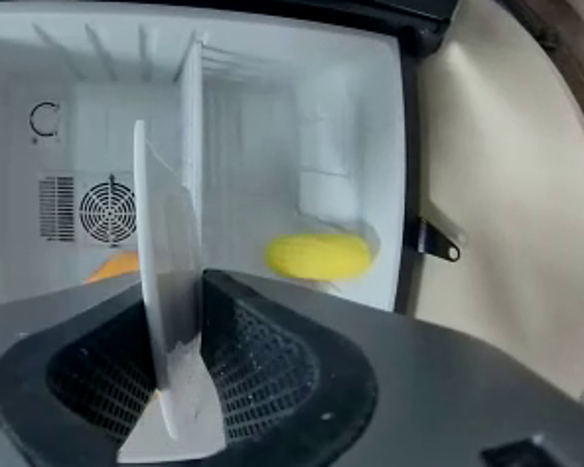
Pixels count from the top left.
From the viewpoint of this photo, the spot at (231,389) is 4.0 in away.
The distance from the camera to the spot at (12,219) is 10.5 in.
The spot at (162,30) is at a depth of 6.2 in.
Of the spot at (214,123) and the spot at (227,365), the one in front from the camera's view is the spot at (227,365).
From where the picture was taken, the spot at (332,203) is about 13.5 in away.
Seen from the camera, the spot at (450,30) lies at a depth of 8.9 in.
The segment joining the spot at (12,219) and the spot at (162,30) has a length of 12.2 in.
